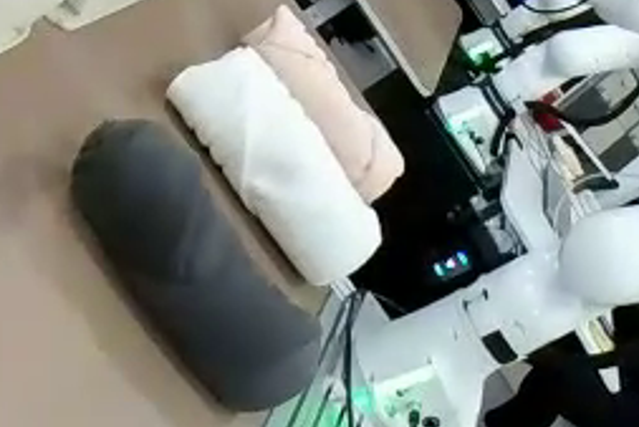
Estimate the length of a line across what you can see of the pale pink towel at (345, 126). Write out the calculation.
Actual size ~ 21.2 cm
Opposite edges: (268, 22), (390, 186)
Size in the image = sqrt((390 - 268)**2 + (186 - 22)**2) = 204 px
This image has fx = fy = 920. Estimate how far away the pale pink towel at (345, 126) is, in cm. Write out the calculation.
Depth = focal length * actual size / size in the image = 920 * 21.2 / 204 = 95.6 cm
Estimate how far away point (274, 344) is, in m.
0.57
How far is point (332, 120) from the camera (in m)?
0.89
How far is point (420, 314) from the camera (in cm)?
113.2
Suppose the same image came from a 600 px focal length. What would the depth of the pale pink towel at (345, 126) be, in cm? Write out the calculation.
Depth = focal length * actual size / size in the image = 600 * 21.2 / 204 = 62.4 cm
